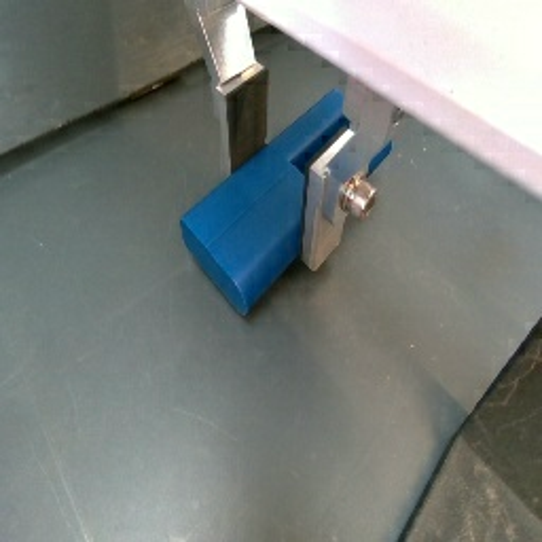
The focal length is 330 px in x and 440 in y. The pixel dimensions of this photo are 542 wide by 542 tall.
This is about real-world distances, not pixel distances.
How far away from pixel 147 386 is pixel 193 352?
19mm

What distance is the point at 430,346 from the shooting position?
0.131 meters

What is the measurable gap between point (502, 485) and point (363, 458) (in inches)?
1.64

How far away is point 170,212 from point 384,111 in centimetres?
10.5

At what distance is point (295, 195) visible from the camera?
138 mm

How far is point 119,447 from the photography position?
109mm

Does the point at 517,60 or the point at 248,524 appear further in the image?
the point at 248,524

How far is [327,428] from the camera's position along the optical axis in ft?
0.375

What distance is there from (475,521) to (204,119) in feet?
0.613

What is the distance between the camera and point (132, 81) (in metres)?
0.193

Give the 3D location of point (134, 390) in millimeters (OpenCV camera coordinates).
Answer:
(-47, 32, 118)

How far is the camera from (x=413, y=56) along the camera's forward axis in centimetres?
6.2

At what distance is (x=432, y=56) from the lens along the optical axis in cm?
6.0

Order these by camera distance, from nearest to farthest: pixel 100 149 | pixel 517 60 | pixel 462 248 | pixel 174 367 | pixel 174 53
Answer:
pixel 517 60, pixel 174 367, pixel 462 248, pixel 100 149, pixel 174 53

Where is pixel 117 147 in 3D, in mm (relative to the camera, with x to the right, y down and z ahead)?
(-81, -51, 181)

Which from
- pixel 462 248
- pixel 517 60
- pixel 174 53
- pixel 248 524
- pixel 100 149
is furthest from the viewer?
pixel 174 53

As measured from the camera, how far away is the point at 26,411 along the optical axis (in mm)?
113

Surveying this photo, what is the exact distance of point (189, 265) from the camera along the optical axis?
0.145m

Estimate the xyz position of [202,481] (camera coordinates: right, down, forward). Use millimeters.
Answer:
(-20, 51, 105)

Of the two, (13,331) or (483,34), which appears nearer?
(483,34)

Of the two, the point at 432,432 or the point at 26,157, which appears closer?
the point at 432,432

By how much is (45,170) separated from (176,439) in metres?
0.132

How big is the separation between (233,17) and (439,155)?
132 millimetres
